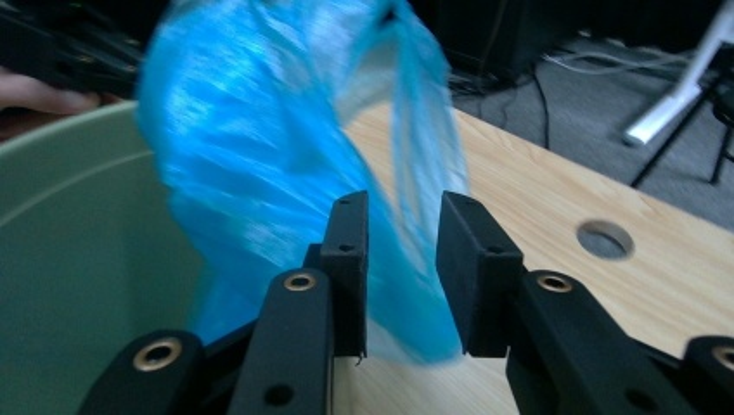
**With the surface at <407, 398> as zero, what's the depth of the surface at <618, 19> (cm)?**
145.9 cm

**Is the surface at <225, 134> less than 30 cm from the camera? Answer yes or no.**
yes

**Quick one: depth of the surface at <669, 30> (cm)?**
163.4 cm

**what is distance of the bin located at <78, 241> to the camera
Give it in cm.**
22.5 cm

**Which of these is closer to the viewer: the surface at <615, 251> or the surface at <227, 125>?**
the surface at <227, 125>

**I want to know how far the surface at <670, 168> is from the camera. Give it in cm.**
124.8 cm

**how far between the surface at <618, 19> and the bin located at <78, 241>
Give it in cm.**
221.6 cm

